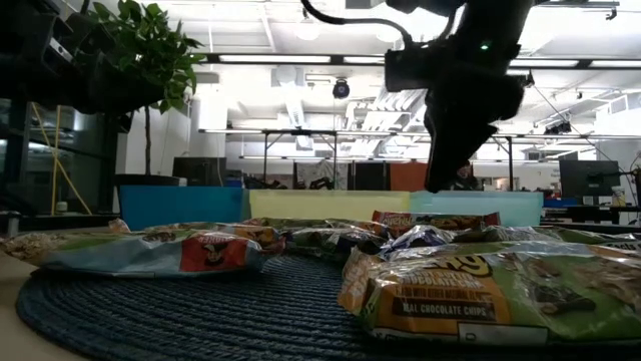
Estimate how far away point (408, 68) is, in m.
0.294
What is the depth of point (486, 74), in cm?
23.0
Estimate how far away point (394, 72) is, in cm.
31.2
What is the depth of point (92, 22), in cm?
39.0
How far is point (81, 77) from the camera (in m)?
0.360
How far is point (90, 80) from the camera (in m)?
0.364
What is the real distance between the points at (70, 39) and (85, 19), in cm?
3.1
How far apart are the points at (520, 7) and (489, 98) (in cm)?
11.6
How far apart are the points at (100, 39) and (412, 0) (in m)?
0.380
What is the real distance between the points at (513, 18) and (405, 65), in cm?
9.8
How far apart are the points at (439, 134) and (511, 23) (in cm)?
11.2
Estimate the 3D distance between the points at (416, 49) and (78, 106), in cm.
39.1
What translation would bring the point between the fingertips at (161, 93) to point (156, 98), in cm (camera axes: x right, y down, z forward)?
-0.6, 0.6, -0.1
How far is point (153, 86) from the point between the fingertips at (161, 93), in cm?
1.2
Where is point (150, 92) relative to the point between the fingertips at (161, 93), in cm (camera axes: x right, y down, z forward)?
-0.9, 0.1, -0.9
